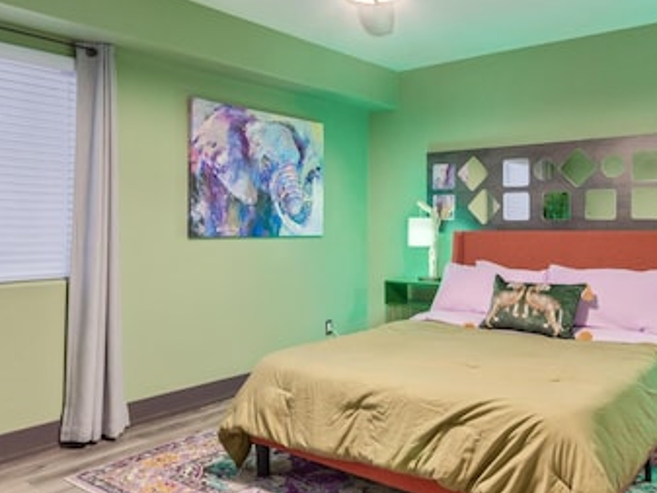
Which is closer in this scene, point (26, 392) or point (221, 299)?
point (26, 392)

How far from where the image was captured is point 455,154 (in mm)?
5052

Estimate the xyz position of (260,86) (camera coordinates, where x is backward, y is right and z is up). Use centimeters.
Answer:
(-473, -52, 126)

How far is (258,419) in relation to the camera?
9.75 ft

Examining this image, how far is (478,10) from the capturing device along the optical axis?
151 inches

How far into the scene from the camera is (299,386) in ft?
9.34

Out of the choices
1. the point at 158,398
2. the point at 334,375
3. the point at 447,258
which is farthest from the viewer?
the point at 447,258

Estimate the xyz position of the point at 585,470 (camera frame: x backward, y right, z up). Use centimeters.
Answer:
(-196, 87, -75)

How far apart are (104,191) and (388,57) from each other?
8.56 ft

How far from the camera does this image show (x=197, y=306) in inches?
174

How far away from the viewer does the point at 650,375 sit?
2733 mm

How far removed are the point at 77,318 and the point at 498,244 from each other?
9.86 feet

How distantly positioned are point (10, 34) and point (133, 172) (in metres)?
1.02

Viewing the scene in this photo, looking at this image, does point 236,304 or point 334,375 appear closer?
point 334,375

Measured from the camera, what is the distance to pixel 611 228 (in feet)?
13.8

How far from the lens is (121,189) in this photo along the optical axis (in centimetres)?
397

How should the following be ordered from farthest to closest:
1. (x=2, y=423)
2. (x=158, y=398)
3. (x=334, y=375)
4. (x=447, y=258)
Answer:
(x=447, y=258) → (x=158, y=398) → (x=2, y=423) → (x=334, y=375)

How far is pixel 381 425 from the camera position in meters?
2.52

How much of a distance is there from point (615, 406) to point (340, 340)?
5.15ft

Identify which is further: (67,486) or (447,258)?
(447,258)

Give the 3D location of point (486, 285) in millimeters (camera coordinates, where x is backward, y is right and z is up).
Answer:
(-4156, 1129, -275)

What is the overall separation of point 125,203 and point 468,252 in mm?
2617

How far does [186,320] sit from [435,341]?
1.88 meters
